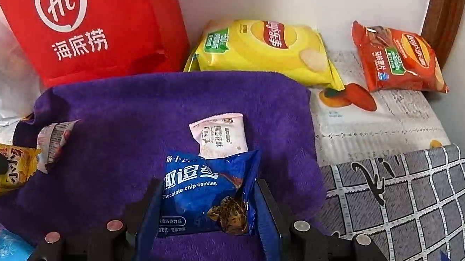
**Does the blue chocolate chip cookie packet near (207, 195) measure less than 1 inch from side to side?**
Nope

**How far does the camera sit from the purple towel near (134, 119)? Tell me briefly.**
About 9 inches from the camera.

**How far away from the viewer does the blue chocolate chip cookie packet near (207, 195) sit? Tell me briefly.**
Roughly 4 inches from the viewpoint.

